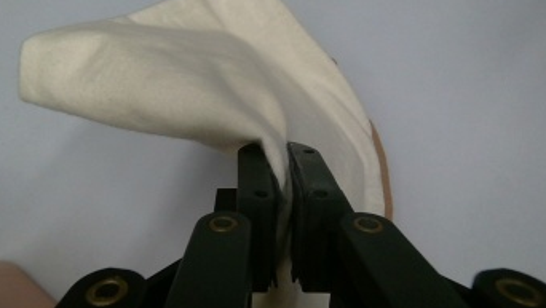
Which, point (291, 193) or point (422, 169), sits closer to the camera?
point (291, 193)

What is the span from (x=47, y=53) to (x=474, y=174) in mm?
223

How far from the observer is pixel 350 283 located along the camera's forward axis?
0.070 metres

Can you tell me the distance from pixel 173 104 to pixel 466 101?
189 millimetres

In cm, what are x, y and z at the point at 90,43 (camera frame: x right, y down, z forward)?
(-6.1, -3.7, 11.2)

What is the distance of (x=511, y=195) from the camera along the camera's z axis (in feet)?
0.679

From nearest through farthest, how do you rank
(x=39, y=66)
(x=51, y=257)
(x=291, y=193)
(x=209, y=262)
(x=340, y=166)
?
(x=209, y=262) < (x=291, y=193) < (x=39, y=66) < (x=340, y=166) < (x=51, y=257)

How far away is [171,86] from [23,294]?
0.166 metres

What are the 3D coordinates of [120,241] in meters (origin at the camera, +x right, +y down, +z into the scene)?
(-0.095, 0.055, 0.208)

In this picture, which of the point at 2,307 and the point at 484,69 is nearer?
the point at 2,307

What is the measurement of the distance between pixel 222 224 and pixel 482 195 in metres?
0.188

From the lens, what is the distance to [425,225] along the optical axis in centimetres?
20.5

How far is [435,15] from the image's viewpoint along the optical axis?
0.763 feet

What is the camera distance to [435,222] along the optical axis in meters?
0.205

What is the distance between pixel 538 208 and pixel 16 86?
34.2 centimetres

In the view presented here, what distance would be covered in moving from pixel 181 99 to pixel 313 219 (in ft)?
0.176

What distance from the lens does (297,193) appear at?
0.292ft

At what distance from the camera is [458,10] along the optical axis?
23.3 centimetres

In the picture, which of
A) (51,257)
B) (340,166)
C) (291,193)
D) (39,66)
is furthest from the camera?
(51,257)

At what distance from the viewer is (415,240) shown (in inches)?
8.01

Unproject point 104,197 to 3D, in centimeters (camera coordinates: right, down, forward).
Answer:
(-10.8, 2.8, 21.4)

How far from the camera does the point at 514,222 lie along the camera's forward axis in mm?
204

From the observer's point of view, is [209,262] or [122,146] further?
[122,146]
